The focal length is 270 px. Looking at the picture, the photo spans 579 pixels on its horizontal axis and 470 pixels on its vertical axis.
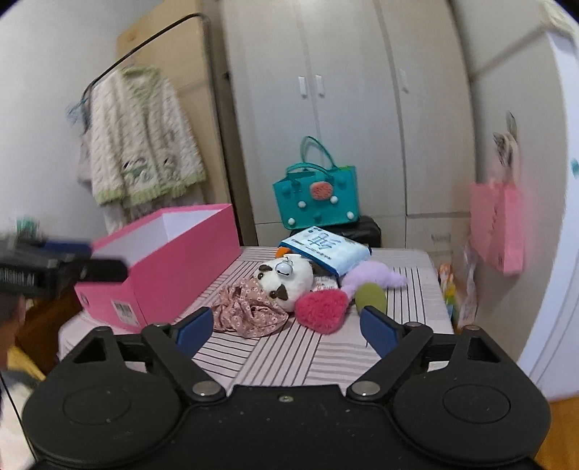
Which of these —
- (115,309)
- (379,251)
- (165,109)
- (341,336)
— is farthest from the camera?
(165,109)

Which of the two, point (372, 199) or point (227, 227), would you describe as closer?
point (227, 227)

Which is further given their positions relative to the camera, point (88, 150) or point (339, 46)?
point (88, 150)

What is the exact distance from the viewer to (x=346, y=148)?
1.049 metres

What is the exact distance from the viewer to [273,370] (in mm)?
257

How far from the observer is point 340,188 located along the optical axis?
0.951 meters

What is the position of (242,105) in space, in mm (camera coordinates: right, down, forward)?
(-191, -648, 1066)

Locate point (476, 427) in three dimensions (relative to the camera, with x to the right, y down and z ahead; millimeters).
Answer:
(40, 37, 36)

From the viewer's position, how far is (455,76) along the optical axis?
79.3cm

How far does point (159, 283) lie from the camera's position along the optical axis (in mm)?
330

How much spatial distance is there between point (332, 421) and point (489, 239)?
3.266ft

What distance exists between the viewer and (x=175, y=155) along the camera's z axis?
3.865ft

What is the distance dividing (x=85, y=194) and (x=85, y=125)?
430mm

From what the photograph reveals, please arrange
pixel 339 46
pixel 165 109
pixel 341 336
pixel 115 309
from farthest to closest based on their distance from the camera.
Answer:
1. pixel 165 109
2. pixel 339 46
3. pixel 115 309
4. pixel 341 336

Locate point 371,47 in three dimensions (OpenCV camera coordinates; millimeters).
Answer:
(355, -846, 839)

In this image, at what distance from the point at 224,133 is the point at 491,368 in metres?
1.506

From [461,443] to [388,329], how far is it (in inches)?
2.68

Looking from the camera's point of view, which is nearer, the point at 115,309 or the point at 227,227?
the point at 115,309

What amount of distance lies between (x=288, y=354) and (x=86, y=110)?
173.4cm

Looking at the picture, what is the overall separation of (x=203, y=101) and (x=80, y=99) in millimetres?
853

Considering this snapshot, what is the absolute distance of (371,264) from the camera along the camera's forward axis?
361mm

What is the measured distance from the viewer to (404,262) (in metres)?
0.431

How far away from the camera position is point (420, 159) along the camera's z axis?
988mm
